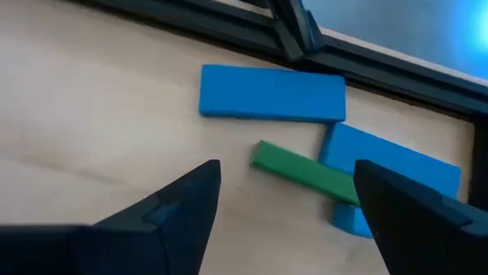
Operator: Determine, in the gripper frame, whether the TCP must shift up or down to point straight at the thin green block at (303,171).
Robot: Shift down.
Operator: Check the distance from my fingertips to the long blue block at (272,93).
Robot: Around 0.08 m, I'd say.
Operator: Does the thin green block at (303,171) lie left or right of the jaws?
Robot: The answer is right.
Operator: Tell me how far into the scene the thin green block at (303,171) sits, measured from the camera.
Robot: Roughly 0.17 m from the viewpoint.
